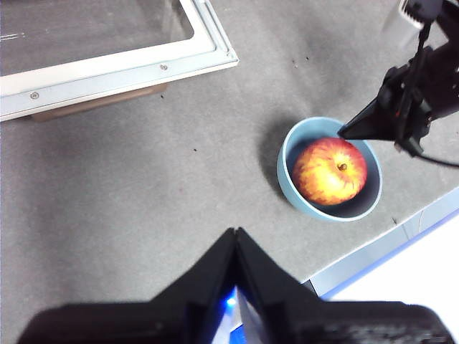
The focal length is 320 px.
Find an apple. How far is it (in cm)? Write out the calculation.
Location: (328, 175)
Endpoints: (305, 148), (353, 196)
Size in pixels = sqrt((353 - 305)^2 + (196 - 148)^2) = 68 px
Actual size: about 7.1 cm
Distance from the camera = focal length * actual size / size in pixels = 320 * 7.1 / 68 = 33.4 cm
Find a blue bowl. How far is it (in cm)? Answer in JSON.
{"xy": [313, 128], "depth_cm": 36.7}
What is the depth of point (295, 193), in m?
0.33
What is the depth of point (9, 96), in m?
0.28
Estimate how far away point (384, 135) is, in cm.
33.6
